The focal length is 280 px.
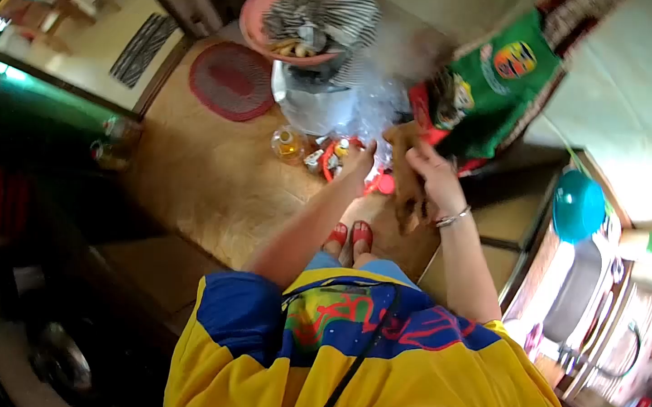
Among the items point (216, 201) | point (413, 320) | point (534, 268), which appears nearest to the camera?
point (413, 320)

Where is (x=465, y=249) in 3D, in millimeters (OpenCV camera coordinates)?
(210, 70, 377)

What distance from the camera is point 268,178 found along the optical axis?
1.490 m

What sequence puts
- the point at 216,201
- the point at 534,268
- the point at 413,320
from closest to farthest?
the point at 413,320, the point at 534,268, the point at 216,201

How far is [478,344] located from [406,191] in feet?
0.829

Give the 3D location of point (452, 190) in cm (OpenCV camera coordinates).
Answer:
(18.7, -1.8, 37.9)

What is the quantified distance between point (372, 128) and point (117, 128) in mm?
1415

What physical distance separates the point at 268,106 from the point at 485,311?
1410mm

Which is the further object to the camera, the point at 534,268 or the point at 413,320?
the point at 534,268

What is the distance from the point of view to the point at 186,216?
142.0 centimetres

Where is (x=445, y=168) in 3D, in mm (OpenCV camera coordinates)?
(182, -53, 392)

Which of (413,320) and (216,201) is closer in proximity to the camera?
(413,320)

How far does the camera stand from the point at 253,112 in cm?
144.4

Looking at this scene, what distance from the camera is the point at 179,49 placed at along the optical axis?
140.3cm

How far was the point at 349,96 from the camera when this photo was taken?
91.4 cm

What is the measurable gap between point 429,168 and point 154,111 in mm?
1659

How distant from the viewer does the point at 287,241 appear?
398mm

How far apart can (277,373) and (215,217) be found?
4.500ft

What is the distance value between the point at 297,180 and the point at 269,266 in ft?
3.756

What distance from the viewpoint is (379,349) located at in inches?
9.43

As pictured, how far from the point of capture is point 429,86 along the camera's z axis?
721 mm

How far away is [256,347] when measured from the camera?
21.6 centimetres
